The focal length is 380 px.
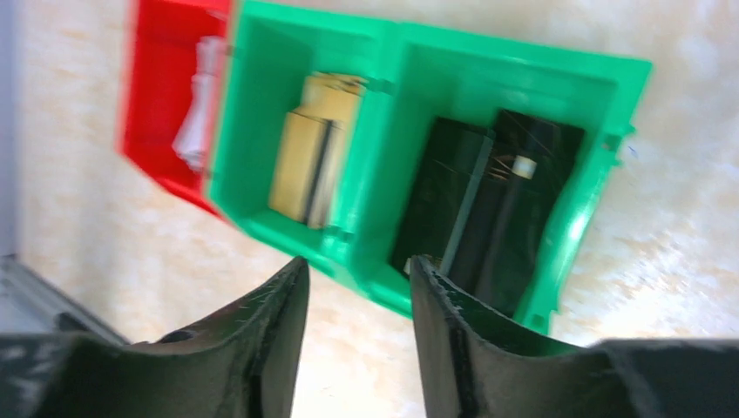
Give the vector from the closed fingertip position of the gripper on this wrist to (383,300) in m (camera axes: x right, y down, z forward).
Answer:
(0.013, 0.041, 0.112)

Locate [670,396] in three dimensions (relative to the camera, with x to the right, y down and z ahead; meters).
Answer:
(0.025, 0.015, 0.031)

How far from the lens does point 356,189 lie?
0.718ft

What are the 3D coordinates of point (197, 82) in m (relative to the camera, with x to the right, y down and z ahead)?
(-0.162, -0.122, 0.352)

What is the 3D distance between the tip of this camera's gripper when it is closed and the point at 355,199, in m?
0.076

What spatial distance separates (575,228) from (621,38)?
13.0cm

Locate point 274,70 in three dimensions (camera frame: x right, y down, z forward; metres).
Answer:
(-0.071, -0.106, 0.282)

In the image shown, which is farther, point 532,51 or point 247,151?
point 247,151

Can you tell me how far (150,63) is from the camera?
321mm

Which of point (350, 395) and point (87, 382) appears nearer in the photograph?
point (87, 382)

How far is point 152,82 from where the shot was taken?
12.98 inches

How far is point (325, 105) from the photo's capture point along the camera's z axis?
0.296 m

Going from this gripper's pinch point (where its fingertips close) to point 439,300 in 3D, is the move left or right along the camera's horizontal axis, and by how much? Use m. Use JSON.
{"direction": "right", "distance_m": 0.022}

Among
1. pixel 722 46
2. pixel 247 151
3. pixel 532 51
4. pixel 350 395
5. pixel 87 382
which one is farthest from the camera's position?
pixel 350 395

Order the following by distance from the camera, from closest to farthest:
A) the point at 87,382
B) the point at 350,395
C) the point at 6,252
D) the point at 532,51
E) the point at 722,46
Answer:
the point at 87,382
the point at 532,51
the point at 722,46
the point at 350,395
the point at 6,252

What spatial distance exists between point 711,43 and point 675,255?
0.117 meters

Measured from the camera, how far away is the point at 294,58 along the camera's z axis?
0.293 m

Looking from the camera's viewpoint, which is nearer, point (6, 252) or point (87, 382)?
point (87, 382)

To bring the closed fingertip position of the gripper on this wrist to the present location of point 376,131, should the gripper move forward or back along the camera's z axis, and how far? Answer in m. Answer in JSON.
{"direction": "forward", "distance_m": 0.060}

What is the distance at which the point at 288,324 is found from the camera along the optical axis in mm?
105

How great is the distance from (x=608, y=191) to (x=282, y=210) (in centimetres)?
24.3

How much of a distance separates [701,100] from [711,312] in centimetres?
11.9

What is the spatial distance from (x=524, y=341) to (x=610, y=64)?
0.469 ft

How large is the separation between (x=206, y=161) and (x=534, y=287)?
0.233 meters

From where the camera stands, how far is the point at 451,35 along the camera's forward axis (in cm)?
18.6

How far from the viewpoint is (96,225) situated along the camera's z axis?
19.96 inches

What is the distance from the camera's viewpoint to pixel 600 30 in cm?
22.2
